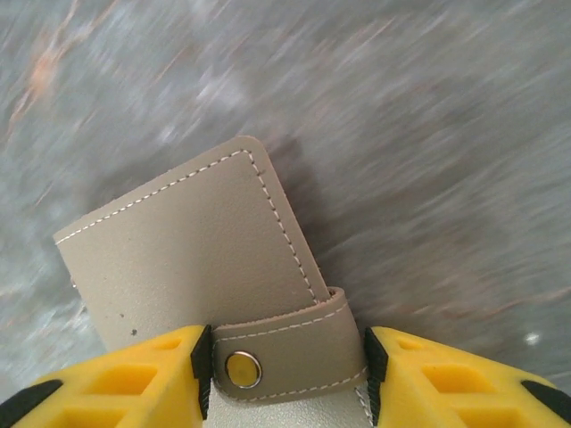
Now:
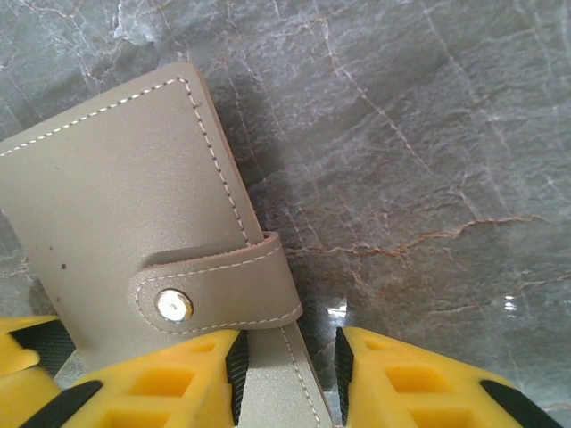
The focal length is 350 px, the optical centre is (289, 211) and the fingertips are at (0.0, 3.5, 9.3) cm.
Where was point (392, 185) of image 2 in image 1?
[483, 249]
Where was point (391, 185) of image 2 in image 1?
[481, 248]
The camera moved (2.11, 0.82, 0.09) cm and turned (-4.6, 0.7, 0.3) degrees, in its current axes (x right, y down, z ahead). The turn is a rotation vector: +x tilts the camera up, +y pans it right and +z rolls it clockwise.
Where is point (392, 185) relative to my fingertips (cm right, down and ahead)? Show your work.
In image 1: (483, 249)
Lens distortion: small
Without the rotation = (483, 249) rotated by (4.6, -0.7, -0.3) degrees = (477, 220)
Parallax in x = 477 - 392 = 85 px
Pixels from centre = 477 - 289 = 188 px
Depth = (focal length * move right - pixels from centre * move ahead) / parallax = (350 * 2.11 - 188 * 0.09) / 85 = (738.5 - 16.92) / 85 = 721.58 / 85 = 8.5 cm
Right of the camera = (x - centre x) * depth / focal length = (392 - 289) * 8.5 / 350 = 2.5 cm
Down from the camera = (y - centre y) * depth / focal length = (185 - 211) * 8.5 / 350 = -0.6 cm
From the fingertips = (right, down, depth) - fingertips = (2.5, -0.6, 8.5) - (0.0, 3.5, 9.3) = (2.5, -4.1, -0.8) cm
Between the fingers? no
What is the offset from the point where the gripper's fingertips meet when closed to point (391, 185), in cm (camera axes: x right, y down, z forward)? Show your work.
In image 1: (481, 248)
Lens distortion: small
Without the rotation = (481, 248) rotated by (4.6, -0.7, -0.3) degrees = (475, 219)
Parallax in x = 475 - 391 = 84 px
Pixels from centre = 475 - 289 = 186 px
Depth = (focal length * move right - pixels from centre * move ahead) / parallax = (350 * 2.11 - 186 * 0.09) / 84 = (738.5 - 16.74) / 84 = 721.76 / 84 = 8.6 cm
Right of the camera = (x - centre x) * depth / focal length = (391 - 289) * 8.6 / 350 = 2.5 cm
Down from the camera = (y - centre y) * depth / focal length = (185 - 211) * 8.6 / 350 = -0.6 cm
From the fingertips = (right, down, depth) - fingertips = (2.5, -0.6, 8.6) - (0.0, 3.5, 9.3) = (2.5, -4.1, -0.7) cm
Between the fingers? no
